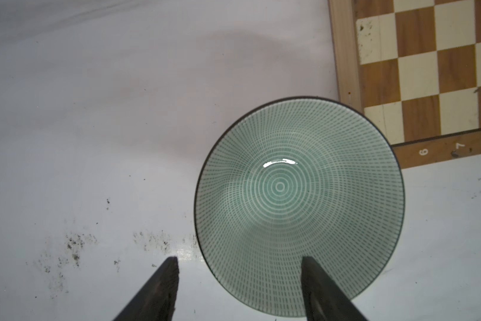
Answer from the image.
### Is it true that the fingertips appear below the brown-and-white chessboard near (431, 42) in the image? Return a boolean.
True.

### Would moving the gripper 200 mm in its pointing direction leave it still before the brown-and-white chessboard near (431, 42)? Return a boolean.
False

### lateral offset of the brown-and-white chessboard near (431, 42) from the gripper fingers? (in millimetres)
124 mm right.

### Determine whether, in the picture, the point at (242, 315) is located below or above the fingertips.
Below.

